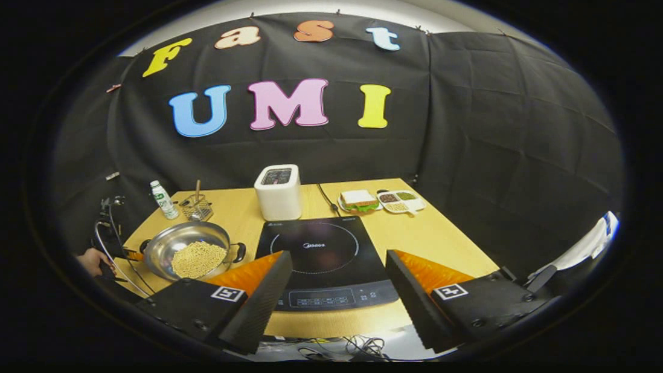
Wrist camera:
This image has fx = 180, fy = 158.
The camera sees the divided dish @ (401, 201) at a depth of 637 millimeters.
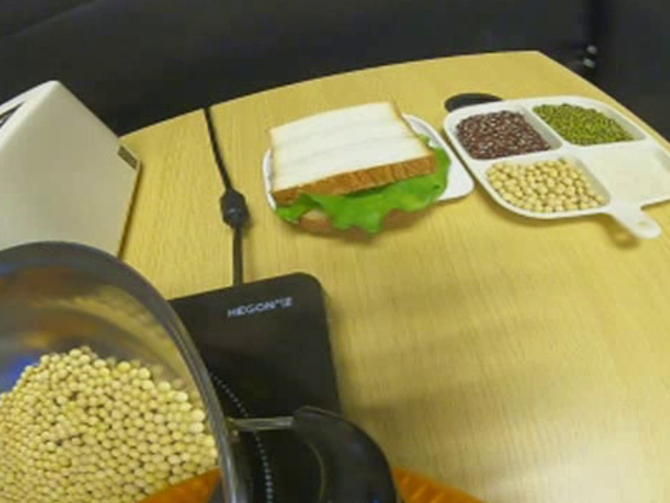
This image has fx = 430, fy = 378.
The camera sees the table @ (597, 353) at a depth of 183 millimeters.
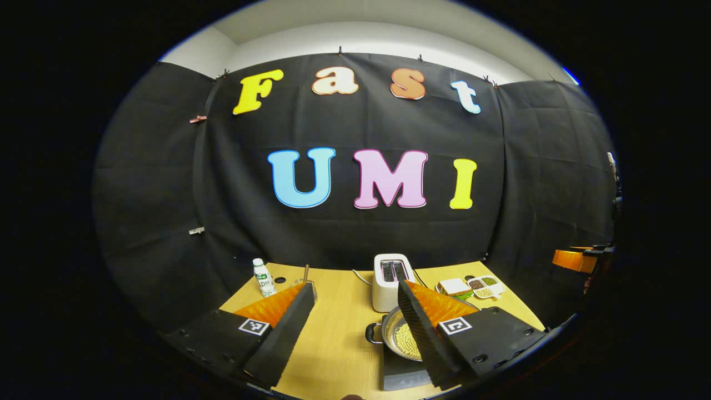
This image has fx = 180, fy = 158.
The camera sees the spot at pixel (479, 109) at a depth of 761 millimeters.
